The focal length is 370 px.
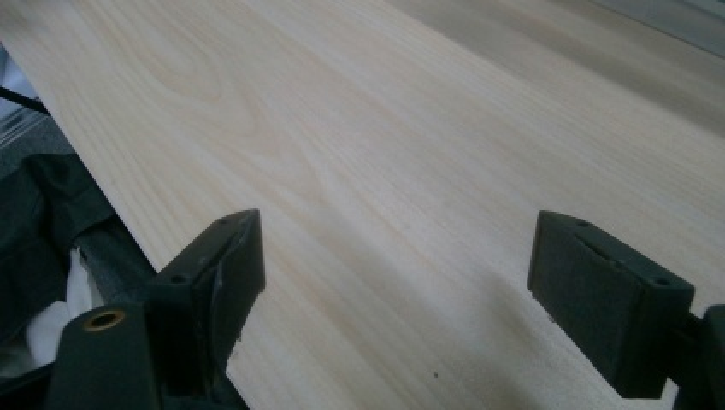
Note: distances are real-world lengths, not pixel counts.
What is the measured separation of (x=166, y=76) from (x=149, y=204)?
0.235 feet

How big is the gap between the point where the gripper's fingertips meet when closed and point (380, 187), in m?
0.032

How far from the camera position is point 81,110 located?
0.179m

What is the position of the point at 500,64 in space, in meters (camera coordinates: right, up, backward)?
(0.060, 0.061, -0.160)

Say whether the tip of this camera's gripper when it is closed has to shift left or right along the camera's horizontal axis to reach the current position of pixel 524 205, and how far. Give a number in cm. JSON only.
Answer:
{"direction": "right", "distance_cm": 4.9}

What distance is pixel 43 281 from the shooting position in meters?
0.209

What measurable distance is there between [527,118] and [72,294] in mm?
257

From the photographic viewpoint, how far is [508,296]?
4.68 inches

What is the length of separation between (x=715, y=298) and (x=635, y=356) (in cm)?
7.5

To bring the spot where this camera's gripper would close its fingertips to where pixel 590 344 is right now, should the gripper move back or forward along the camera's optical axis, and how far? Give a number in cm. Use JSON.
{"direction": "back", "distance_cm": 3.9}

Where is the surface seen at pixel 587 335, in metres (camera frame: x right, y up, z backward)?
(0.046, -0.027, -0.075)

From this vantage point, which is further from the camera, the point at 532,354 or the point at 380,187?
the point at 380,187

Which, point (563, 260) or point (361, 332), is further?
point (361, 332)

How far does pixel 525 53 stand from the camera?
161 millimetres

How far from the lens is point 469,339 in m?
0.115

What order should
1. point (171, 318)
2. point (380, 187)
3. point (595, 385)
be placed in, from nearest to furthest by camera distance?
point (171, 318)
point (595, 385)
point (380, 187)

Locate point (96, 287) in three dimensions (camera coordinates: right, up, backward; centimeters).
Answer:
(-15.6, -4.9, -21.6)

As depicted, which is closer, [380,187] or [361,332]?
[361,332]

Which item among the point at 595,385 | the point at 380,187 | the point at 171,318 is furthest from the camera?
the point at 380,187

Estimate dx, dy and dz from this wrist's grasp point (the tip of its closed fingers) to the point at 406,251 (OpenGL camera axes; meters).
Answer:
(0.007, -0.010, -0.017)

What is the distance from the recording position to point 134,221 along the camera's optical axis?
5.78 inches

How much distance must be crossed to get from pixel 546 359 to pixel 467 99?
0.100m

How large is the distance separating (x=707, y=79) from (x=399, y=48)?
0.402ft

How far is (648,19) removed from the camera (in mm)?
160

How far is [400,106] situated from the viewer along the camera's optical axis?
156 mm

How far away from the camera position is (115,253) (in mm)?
227

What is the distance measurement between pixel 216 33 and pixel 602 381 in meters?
0.218
